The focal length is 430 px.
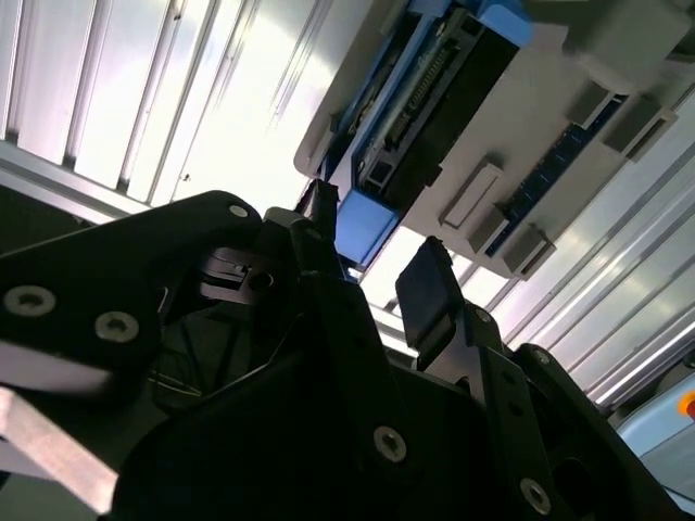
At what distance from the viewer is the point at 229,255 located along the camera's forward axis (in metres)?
0.104

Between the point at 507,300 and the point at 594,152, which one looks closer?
the point at 594,152

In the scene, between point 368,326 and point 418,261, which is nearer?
point 368,326

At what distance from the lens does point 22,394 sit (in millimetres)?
61

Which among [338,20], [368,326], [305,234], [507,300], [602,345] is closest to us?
[368,326]

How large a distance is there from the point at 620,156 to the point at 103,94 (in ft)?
1.207

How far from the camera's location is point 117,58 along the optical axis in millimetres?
280

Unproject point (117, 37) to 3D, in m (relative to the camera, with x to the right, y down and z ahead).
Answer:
(-0.147, -0.141, 0.274)

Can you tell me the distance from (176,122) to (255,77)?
0.066 metres

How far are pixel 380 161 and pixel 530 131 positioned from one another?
0.189 metres

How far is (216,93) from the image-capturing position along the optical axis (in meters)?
0.292

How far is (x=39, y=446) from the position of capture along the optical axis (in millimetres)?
62

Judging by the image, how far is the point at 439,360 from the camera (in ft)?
0.391

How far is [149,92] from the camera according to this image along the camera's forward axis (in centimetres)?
29.2

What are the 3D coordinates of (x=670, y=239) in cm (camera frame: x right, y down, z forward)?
(26.7, -1.5, 35.0)

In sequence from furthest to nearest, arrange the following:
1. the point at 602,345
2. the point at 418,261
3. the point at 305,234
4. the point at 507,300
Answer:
the point at 602,345 > the point at 507,300 > the point at 418,261 > the point at 305,234

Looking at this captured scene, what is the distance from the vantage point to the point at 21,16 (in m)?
0.268

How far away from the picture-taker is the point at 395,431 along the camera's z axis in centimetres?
6.8

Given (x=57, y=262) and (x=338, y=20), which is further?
(x=338, y=20)

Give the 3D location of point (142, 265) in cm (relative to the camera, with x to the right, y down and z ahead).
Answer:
(-3.8, 0.2, 8.0)

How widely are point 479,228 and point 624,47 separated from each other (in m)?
0.193

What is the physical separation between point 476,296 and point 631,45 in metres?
0.261

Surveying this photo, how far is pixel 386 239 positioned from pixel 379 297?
0.714 feet
